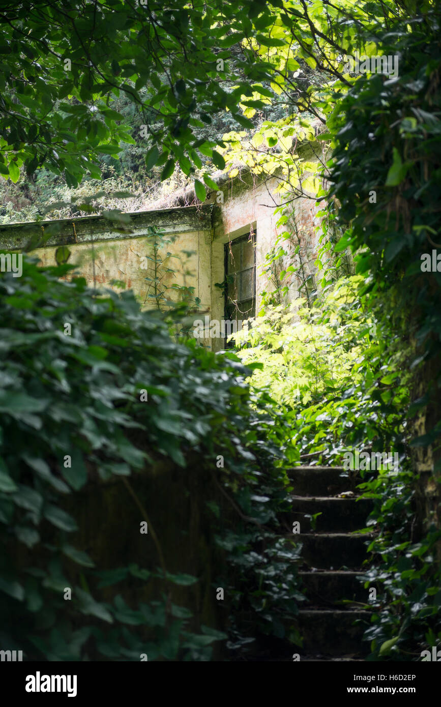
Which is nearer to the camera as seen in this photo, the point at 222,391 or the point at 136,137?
the point at 222,391

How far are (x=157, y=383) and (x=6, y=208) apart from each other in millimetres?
17283

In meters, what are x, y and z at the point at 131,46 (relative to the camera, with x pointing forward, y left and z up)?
(4.09, 0.60, 2.08)

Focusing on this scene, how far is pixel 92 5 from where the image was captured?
4.22 metres

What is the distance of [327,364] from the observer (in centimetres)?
535

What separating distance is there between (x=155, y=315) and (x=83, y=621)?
95cm

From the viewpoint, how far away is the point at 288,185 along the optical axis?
7.38 m

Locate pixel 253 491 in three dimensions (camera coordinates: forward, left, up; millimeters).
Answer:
(3020, -165, -688)

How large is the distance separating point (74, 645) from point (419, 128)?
2059 millimetres

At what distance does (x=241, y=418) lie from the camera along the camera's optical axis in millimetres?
2457

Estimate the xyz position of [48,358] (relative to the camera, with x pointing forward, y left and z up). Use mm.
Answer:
(1490, 425, -13)

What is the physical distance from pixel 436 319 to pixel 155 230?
7003mm

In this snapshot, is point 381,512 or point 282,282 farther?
point 282,282

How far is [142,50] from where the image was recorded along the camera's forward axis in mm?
4055

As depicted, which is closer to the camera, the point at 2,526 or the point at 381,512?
the point at 2,526

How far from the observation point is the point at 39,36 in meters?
4.29

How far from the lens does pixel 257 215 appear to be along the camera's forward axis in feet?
27.2

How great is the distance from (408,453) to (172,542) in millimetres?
1559

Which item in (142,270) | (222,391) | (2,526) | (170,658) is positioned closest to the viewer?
(2,526)

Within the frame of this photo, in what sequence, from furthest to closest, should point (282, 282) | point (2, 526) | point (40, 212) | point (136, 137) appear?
point (136, 137) → point (40, 212) → point (282, 282) → point (2, 526)

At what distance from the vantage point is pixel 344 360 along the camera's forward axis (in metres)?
5.32

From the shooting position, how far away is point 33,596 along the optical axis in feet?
4.42

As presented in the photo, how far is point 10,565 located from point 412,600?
194 cm
